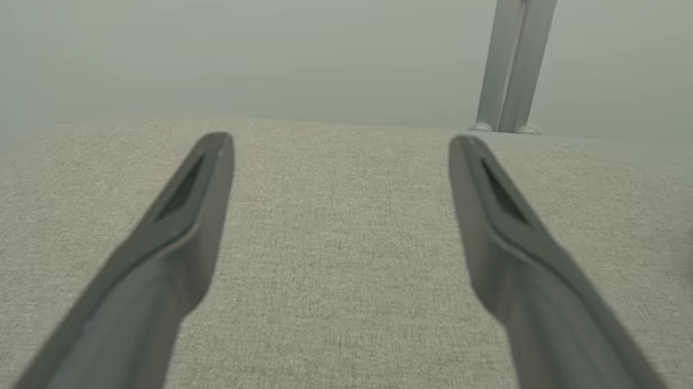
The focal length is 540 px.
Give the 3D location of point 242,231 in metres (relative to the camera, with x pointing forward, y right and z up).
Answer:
(0.340, -0.065, -0.023)

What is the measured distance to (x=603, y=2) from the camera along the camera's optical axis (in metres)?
0.699

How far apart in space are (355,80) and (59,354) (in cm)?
72.7

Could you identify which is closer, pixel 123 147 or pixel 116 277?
pixel 116 277

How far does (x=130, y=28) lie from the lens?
28.49 inches

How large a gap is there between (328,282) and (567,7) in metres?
0.584

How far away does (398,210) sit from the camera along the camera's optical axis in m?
0.366

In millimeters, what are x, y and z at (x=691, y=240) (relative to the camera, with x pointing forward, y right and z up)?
(358, 222, -29)

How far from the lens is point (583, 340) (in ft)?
0.228

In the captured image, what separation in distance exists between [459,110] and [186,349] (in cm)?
61.1

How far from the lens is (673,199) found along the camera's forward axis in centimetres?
40.0

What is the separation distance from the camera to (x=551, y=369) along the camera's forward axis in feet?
0.230

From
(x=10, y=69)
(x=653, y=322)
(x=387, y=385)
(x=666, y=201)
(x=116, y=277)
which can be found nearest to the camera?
(x=116, y=277)

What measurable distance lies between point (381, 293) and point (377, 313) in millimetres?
14

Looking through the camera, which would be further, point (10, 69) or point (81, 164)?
point (10, 69)

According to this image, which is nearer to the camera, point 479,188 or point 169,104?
point 479,188

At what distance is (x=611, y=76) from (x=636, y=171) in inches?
14.83

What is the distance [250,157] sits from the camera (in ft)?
1.374

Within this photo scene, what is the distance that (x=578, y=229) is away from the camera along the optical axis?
0.359 metres

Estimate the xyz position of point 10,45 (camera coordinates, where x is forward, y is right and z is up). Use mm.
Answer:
(738, -496, 218)

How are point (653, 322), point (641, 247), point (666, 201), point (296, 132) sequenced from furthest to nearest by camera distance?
point (296, 132)
point (666, 201)
point (641, 247)
point (653, 322)

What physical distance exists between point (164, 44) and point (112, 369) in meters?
0.750

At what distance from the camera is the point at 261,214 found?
354 mm
